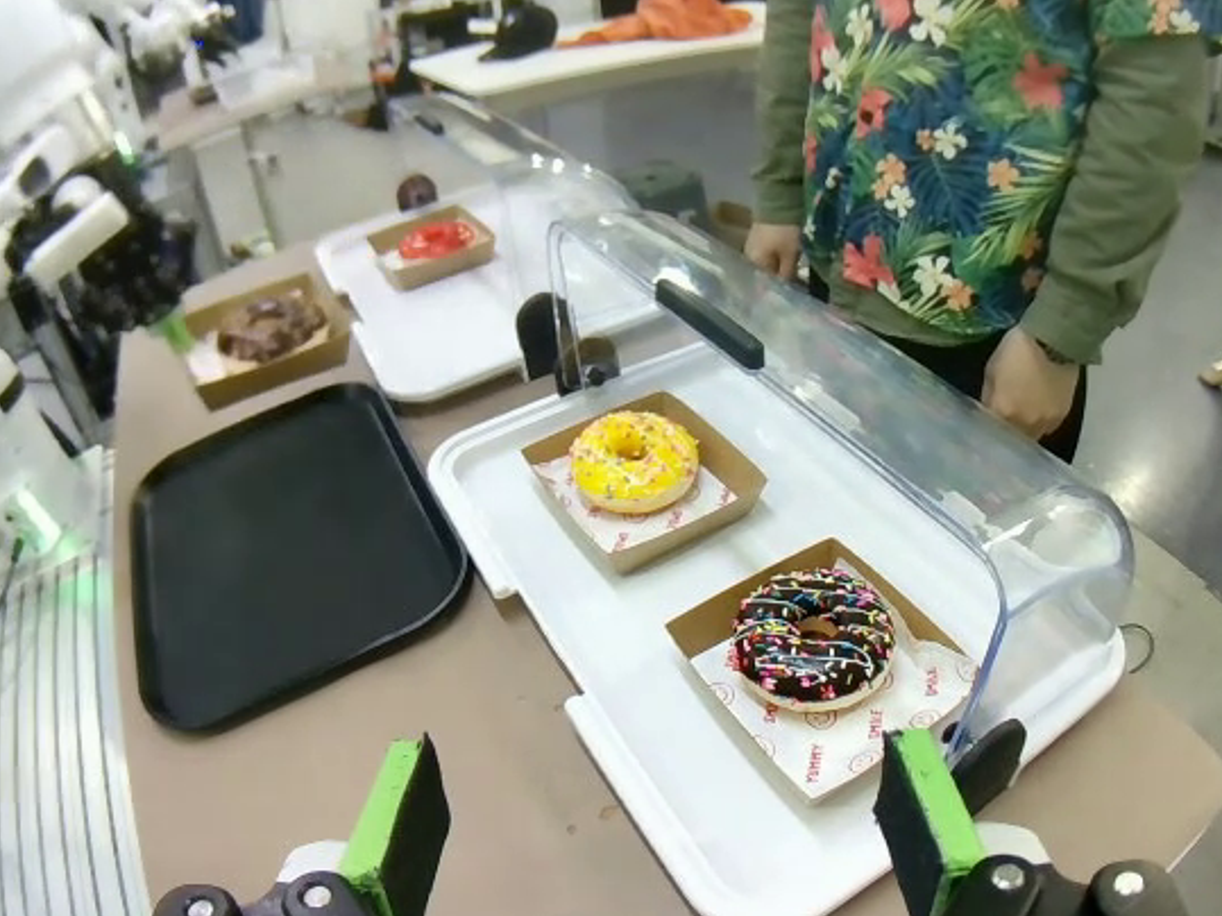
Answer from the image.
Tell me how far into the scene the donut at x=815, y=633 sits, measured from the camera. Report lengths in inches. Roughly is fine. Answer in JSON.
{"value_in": 18}
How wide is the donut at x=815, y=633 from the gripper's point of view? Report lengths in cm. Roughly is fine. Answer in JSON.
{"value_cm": 9}
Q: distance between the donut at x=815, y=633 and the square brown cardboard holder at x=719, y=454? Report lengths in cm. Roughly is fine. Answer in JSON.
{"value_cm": 19}
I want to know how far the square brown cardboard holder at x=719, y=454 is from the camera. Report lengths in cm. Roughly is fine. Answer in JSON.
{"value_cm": 61}
